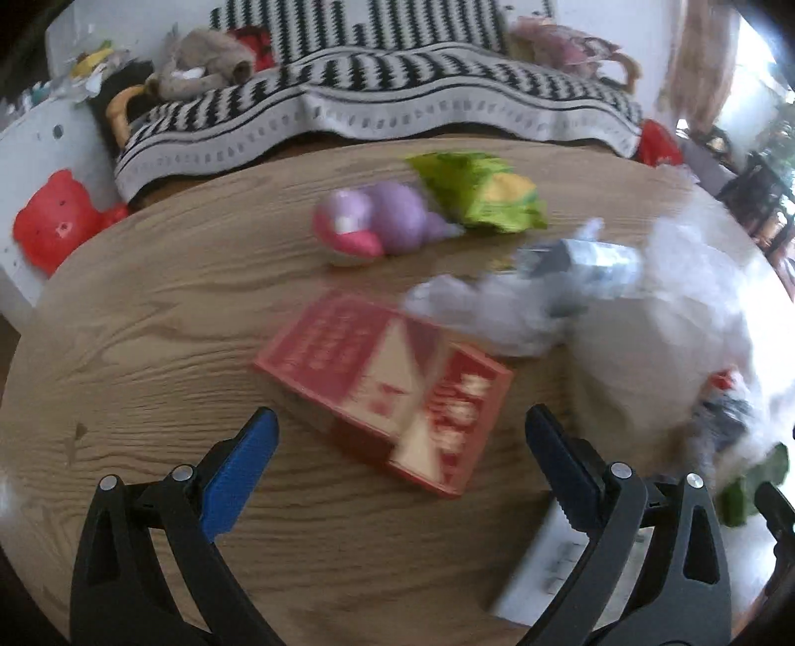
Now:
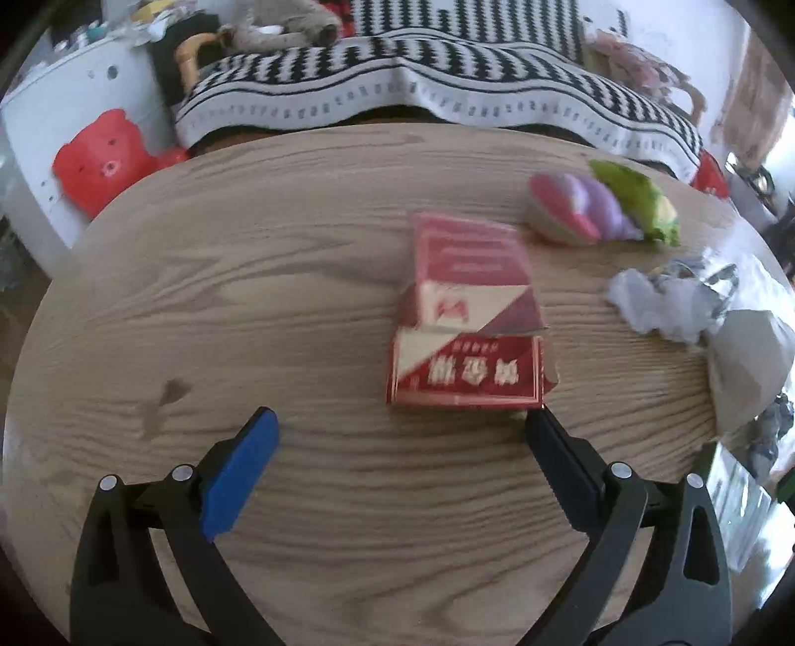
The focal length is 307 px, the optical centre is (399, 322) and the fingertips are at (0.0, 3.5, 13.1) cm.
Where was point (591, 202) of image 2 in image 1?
[374, 214]
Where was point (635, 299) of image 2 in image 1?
[440, 311]
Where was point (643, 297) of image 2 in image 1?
[449, 307]
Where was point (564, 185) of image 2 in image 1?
[332, 205]
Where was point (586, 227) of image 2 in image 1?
[361, 244]
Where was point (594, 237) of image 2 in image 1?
[377, 252]
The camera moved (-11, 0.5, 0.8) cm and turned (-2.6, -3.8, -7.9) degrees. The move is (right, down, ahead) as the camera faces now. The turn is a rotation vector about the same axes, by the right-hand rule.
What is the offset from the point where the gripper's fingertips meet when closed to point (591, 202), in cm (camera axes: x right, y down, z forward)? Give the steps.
Match in image 1: (374, 214)
Lens distortion: too large to triangulate
Depth by eye ~ 14.8 cm
Right of the camera ~ 11.6 cm
Down from the camera ~ -7.2 cm
From the fingertips = (right, down, depth) - fingertips = (11.6, -7.2, 14.8) - (0.0, 3.5, 13.1) = (11.6, -10.7, 1.7) cm
Between the fingers? no
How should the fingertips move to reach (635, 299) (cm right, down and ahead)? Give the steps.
Match in image 1: (440, 311)
Lens distortion: too large to triangulate
Depth by eye ~ 14.2 cm
Right of the camera ~ 14.1 cm
Down from the camera ~ -1.4 cm
From the fingertips = (right, down, depth) - fingertips = (14.1, -1.4, 14.2) - (0.0, 3.5, 13.1) = (14.1, -4.9, 1.1) cm
Between the fingers? no
